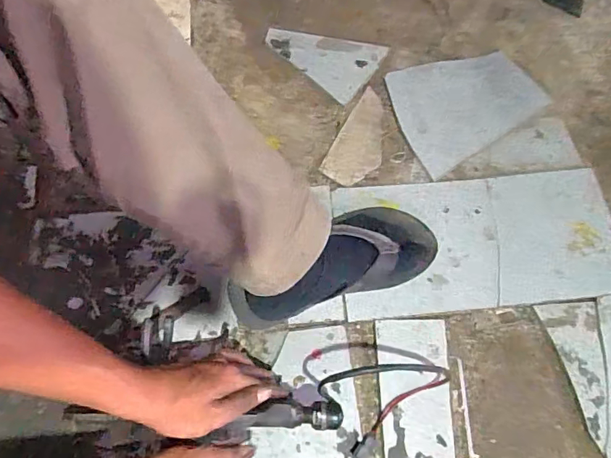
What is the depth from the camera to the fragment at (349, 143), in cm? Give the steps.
Edge pixels: (378, 95), (330, 179)
Physical size across the view ≈ 14.7 cm
Size in the image = √((378 − 330)² + (179 − 95)²) = 97 px
Focal length ≈ 460 px
Depth = focal length × physical size / size in the image = 460 × 14.7 / 97 = 69.7 cm
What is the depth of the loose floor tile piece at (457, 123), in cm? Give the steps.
Edge pixels: (411, 148), (524, 71)
Physical size across the view ≈ 21.4 cm
Size in the image = √((524 − 411)² + (148 − 71)²) = 137 px
Depth = focal length × physical size / size in the image = 460 × 21.4 / 137 = 71.9 cm
